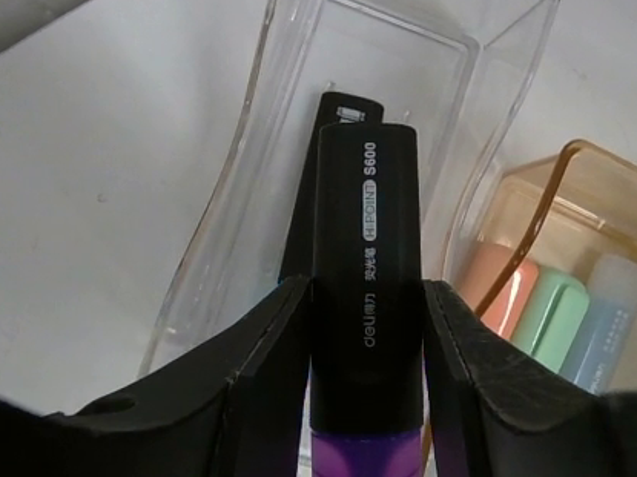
deeper of the spot at pixel (158, 421) and the spot at pixel (359, 207): the spot at pixel (359, 207)
est. distance the spot at pixel (158, 421) to the spot at pixel (359, 207): 82 mm
the spot at pixel (269, 250) range from camera: 233 mm
point-to-point distance the spot at pixel (269, 250)–the spot at pixel (476, 154): 90 mm
camera depth of the spot at pixel (295, 270): 223 mm
d(the spot at pixel (26, 368), the spot at pixel (295, 270)): 103 mm
